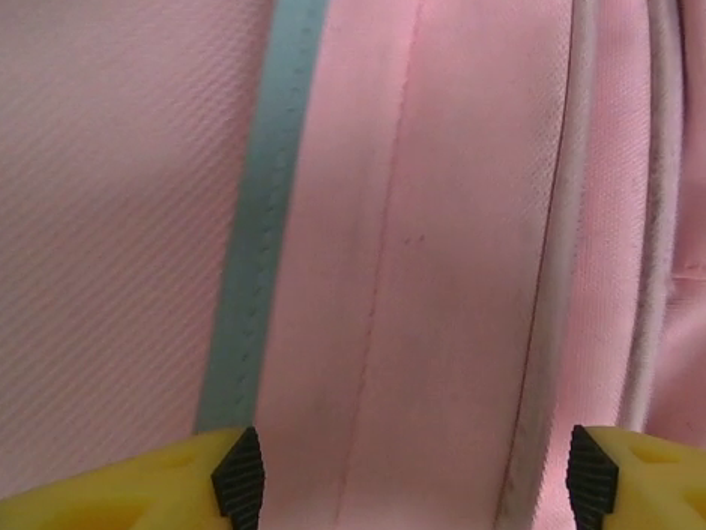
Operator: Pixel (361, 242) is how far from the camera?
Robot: 104 mm.
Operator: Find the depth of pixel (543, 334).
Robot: 102 mm.
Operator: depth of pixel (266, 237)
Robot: 104 mm.
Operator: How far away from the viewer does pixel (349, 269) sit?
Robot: 104 mm.
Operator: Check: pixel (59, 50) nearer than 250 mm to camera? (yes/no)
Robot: Yes.
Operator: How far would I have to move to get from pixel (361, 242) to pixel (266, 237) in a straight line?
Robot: 17 mm.
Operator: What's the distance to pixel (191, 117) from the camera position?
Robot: 113 mm.
